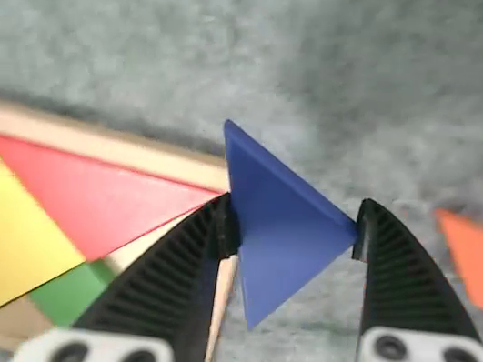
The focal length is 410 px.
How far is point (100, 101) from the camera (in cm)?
16.0
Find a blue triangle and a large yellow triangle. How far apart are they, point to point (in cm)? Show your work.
Blue triangle: pixel (295, 232), depth ~ 11.6 cm
Large yellow triangle: pixel (27, 250), depth ~ 17.3 cm
Offset in the image plane ~ 11.3 cm
Depth offset = 17.3 - 11.6 = 5.7 cm
Straight-line distance = sqrt(offset in the image plane**2 + depth offset**2) = sqrt(11.3**2 + 5.7**2) = 12.7 cm
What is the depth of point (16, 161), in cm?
16.1
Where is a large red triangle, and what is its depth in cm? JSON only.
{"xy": [105, 205], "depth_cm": 16.4}
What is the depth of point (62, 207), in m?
0.165
